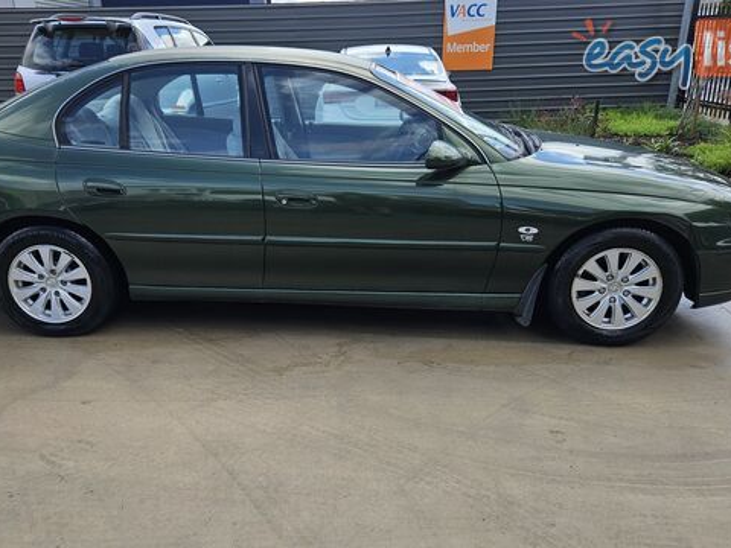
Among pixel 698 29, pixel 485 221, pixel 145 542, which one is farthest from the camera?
pixel 698 29

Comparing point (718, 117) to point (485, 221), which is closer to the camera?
point (485, 221)

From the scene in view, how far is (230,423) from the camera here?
10.6 feet

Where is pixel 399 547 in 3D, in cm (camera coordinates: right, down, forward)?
(12, 95, 252)

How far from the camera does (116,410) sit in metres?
3.33

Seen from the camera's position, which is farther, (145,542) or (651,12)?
(651,12)

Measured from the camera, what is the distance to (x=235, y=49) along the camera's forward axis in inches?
162

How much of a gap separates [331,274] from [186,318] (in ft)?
3.48

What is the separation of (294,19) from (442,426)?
34.0 ft

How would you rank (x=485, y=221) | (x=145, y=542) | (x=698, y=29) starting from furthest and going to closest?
1. (x=698, y=29)
2. (x=485, y=221)
3. (x=145, y=542)

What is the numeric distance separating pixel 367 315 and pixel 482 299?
31.4 inches

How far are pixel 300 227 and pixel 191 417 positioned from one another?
1.19 metres

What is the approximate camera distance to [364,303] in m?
4.08

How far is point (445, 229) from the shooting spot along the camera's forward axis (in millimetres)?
3906

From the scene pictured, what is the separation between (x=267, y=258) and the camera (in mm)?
3950

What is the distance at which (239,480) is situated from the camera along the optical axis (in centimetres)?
285

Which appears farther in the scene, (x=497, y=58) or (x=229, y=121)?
(x=497, y=58)

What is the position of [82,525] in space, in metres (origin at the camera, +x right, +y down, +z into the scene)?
(-1.02, 0.91, 2.56)

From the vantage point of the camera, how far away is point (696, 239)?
13.0 feet

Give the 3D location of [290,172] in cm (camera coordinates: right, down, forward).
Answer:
(-41, -54, 385)

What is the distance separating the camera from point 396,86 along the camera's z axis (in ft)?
13.2

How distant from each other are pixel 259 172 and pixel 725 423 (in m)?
2.57

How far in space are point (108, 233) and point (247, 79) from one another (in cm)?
114
